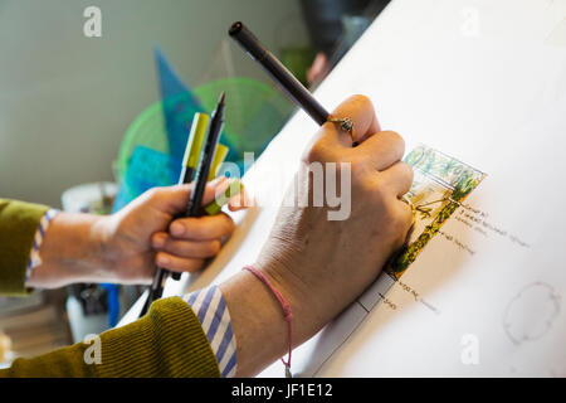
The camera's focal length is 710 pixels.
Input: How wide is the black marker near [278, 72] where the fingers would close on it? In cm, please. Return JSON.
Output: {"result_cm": 1.0}
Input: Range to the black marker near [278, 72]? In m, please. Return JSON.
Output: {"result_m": 0.458}
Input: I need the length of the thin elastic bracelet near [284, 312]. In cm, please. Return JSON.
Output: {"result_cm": 7.2}
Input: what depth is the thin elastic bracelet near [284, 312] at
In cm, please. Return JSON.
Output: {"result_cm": 44.2}
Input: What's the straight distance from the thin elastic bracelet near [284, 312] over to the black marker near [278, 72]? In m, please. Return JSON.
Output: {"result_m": 0.153}
